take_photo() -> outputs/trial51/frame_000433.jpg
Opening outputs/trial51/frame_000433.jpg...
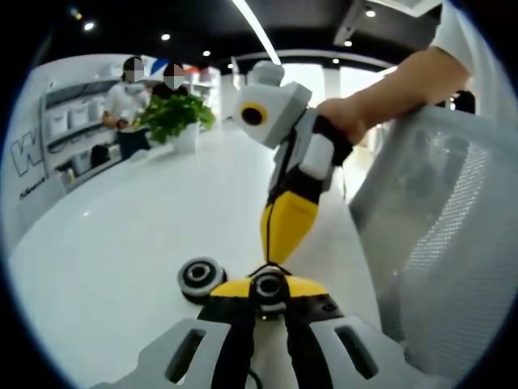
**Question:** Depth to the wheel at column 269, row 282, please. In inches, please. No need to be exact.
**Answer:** 5

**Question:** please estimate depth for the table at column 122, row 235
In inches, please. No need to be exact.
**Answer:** 8

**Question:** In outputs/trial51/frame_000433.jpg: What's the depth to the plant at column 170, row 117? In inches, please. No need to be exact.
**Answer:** 23

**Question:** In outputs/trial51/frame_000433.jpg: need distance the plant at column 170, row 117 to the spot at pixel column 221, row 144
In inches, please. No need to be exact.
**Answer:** 11

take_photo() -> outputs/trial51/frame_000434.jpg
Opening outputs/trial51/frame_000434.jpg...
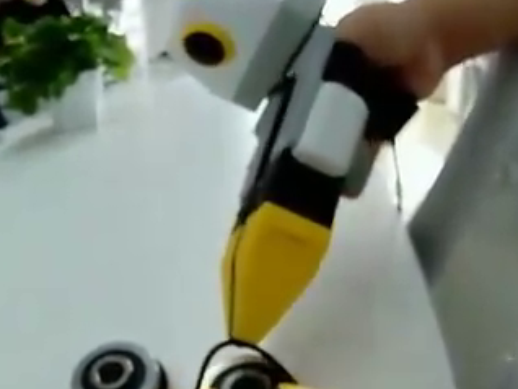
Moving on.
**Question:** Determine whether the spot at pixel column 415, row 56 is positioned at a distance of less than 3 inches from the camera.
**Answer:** No

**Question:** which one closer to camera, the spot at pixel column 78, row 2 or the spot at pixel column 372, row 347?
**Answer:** spot at pixel column 372, row 347

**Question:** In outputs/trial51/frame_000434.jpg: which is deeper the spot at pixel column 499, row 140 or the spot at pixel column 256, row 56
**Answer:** spot at pixel column 499, row 140

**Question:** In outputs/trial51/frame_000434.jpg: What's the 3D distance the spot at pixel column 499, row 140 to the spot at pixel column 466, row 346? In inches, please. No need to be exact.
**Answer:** 5

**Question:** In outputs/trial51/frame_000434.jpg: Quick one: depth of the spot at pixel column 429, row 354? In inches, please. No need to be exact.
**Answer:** 6

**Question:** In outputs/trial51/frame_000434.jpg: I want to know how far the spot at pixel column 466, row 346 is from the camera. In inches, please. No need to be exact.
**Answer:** 6

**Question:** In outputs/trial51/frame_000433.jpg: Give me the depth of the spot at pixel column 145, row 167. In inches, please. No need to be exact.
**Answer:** 23

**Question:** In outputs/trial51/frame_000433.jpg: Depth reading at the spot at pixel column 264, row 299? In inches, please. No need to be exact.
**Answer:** 4

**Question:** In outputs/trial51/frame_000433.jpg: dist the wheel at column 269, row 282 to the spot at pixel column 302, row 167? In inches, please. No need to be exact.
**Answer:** 4

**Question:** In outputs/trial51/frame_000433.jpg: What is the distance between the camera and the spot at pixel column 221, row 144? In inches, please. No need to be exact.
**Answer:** 32

